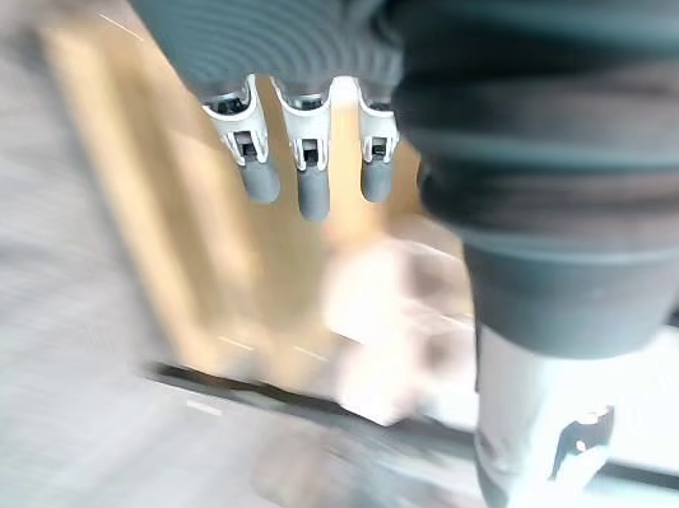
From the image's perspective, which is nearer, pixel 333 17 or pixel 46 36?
pixel 333 17

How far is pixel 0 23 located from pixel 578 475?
2.338ft

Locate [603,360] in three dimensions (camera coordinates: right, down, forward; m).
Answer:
(0.052, 0.021, 0.075)

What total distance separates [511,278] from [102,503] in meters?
0.736

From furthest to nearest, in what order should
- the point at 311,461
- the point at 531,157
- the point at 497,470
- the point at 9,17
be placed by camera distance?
1. the point at 311,461
2. the point at 9,17
3. the point at 497,470
4. the point at 531,157

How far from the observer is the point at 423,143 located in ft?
0.204

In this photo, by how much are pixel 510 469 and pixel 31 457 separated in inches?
25.06

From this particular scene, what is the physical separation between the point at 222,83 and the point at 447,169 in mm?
50

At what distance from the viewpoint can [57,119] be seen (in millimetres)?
538

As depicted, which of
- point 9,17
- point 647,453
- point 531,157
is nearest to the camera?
point 531,157

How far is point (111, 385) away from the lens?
23.17 inches

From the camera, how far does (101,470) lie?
1.881ft

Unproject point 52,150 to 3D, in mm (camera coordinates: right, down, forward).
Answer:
(-393, -142, 532)

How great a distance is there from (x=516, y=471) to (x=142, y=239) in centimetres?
54.9

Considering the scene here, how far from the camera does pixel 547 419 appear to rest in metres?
0.090

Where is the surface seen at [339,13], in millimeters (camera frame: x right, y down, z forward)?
(0, -36, 58)

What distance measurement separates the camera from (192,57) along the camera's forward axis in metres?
0.074

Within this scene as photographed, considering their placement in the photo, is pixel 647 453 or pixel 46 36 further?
pixel 46 36

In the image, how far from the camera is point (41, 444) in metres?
0.511

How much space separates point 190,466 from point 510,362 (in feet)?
2.572

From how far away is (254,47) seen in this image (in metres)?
0.068

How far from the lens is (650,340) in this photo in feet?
0.248

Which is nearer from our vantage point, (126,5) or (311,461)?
(126,5)
